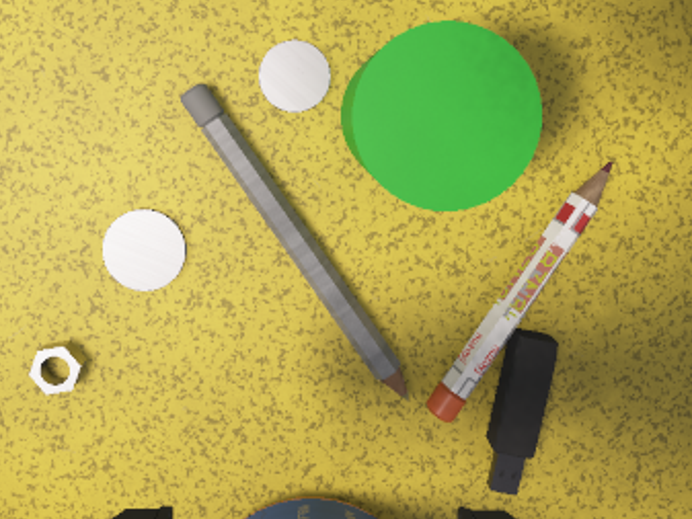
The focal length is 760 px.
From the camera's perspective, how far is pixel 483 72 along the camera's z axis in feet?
0.52

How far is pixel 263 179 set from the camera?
211 mm

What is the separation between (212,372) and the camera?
22.9 centimetres

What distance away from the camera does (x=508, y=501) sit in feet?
0.79

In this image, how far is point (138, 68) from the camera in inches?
8.30

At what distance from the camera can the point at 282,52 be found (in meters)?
0.21

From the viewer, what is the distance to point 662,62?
0.22m

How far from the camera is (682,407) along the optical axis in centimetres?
23.8
